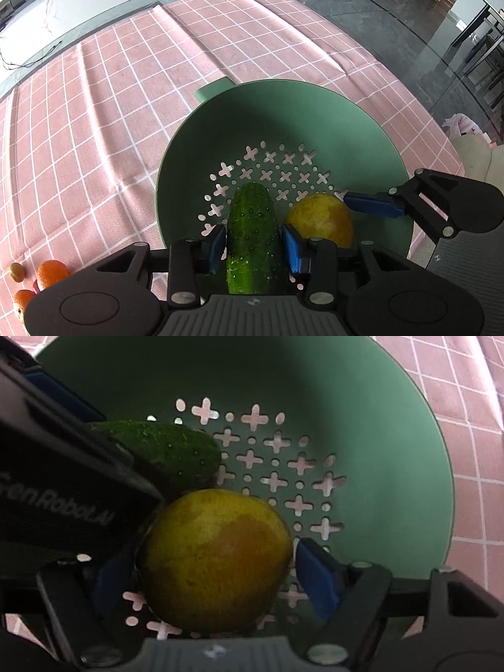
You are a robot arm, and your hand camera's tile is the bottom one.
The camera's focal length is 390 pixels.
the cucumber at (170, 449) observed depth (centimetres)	17
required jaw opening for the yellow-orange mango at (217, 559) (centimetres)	5
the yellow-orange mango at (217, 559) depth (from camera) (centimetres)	12
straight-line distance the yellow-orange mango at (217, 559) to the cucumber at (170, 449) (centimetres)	6
